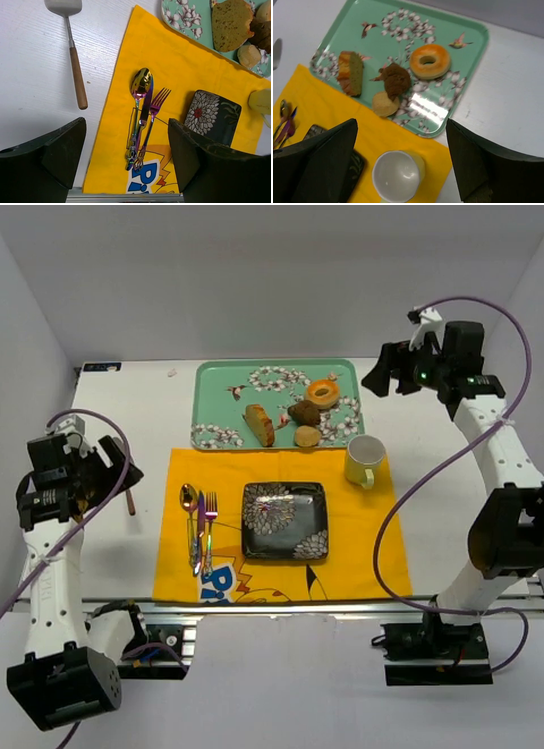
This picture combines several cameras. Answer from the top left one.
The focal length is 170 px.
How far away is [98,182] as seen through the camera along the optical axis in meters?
0.342

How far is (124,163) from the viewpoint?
0.363 meters

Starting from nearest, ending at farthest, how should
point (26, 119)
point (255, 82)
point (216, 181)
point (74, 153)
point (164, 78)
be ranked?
1. point (216, 181)
2. point (74, 153)
3. point (26, 119)
4. point (164, 78)
5. point (255, 82)

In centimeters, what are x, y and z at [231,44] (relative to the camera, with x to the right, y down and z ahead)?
(23.4, -13.8, 38.8)

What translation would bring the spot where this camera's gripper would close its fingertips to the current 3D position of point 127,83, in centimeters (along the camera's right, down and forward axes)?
(-0.4, -5.7, 19.2)

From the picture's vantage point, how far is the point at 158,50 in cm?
36.3

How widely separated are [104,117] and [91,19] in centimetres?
18.3

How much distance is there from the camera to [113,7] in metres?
0.312

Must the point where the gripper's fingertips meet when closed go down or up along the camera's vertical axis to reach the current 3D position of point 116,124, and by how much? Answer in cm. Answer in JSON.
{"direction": "down", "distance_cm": 2.7}

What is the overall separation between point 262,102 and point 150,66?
14.28 inches

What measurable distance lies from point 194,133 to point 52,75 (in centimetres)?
26.3

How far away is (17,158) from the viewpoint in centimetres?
6.3

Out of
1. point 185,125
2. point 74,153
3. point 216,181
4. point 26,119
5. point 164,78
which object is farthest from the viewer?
point 185,125

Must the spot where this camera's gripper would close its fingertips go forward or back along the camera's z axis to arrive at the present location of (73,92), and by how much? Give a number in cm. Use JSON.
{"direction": "forward", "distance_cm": 15.4}

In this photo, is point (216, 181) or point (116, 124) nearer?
point (216, 181)

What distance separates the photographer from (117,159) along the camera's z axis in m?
0.355

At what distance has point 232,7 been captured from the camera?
1.192 feet

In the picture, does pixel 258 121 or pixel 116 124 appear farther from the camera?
pixel 258 121

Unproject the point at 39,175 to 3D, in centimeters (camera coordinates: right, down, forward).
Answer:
(-4.4, 3.5, 7.8)

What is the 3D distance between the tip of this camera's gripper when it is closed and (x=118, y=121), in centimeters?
19.7

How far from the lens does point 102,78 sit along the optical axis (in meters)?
0.322

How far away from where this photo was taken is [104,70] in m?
0.321

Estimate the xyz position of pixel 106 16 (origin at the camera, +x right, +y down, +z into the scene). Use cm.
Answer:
(-4.9, -16.3, 30.9)

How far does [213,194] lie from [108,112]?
10.90 inches

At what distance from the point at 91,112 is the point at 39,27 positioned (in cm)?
16.7

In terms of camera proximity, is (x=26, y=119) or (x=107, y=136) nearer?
(x=26, y=119)

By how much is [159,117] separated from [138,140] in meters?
0.074
